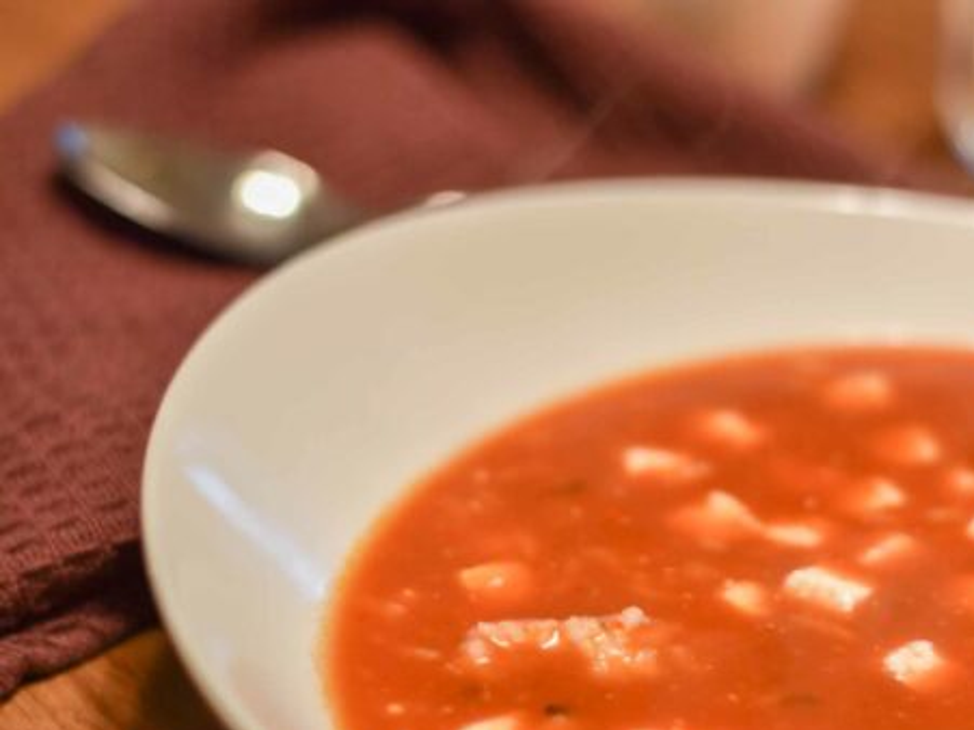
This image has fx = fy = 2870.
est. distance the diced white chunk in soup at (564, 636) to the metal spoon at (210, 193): 18.3 cm.
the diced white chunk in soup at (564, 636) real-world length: 3.4 cm.
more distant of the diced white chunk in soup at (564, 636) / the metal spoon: The metal spoon.
